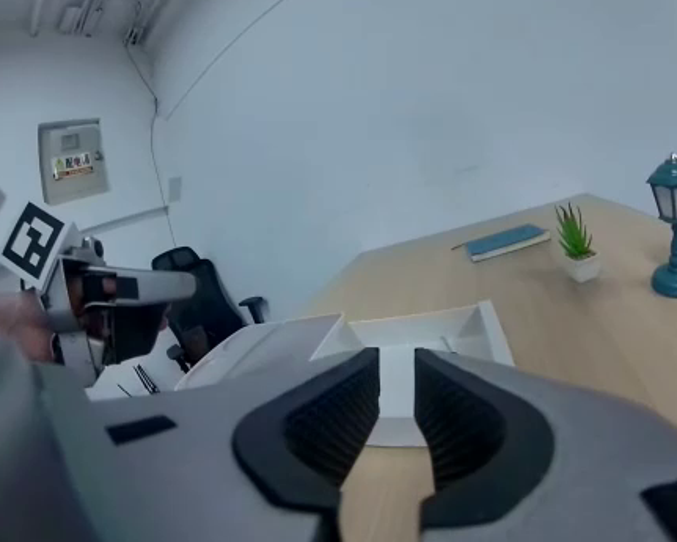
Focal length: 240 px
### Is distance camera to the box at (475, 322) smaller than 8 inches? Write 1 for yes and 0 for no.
0

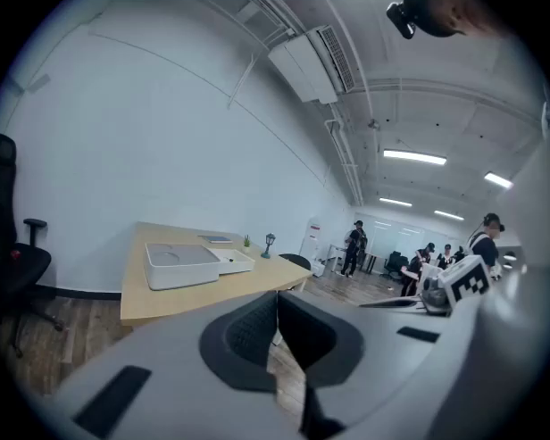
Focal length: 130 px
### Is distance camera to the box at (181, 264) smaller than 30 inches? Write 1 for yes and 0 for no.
1

